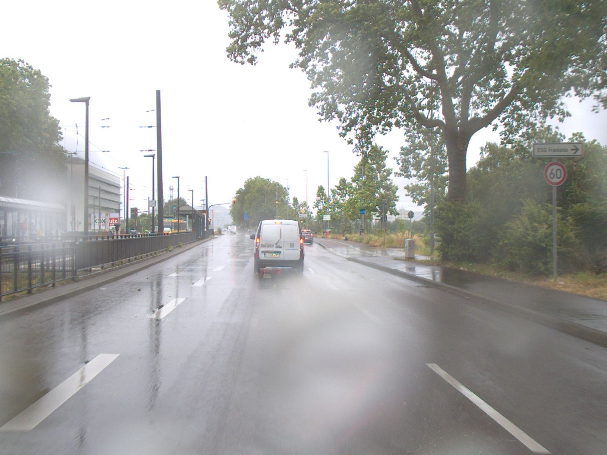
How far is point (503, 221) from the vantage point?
20.6m

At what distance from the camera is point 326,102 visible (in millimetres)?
30416

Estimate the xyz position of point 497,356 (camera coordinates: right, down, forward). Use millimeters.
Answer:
(2344, 1494, 7662)

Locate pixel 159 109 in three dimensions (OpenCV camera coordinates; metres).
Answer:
(-8.12, -6.34, 35.18)

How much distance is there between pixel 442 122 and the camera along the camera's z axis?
26.3m

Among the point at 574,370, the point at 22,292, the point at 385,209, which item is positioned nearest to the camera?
the point at 574,370

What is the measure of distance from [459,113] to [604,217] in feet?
25.9

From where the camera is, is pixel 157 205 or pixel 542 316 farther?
pixel 157 205

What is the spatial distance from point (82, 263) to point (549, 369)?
12.2 metres

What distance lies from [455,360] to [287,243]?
44.6 feet

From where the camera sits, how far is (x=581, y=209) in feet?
80.4

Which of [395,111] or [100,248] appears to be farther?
[395,111]

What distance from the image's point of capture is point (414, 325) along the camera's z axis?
10.2 m

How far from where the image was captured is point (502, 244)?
66.5 ft

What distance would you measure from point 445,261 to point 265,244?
8055mm

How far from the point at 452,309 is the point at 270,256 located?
366 inches

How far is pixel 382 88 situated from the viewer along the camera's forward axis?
98.9 feet

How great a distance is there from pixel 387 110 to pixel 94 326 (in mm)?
25719

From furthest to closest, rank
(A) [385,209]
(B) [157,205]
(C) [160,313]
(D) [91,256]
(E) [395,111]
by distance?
(A) [385,209], (E) [395,111], (B) [157,205], (D) [91,256], (C) [160,313]

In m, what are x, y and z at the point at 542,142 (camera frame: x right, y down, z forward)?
(6.09, -2.07, 16.17)

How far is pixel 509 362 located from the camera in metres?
7.57

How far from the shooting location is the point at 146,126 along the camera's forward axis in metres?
35.2

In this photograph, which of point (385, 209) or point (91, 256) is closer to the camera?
point (91, 256)
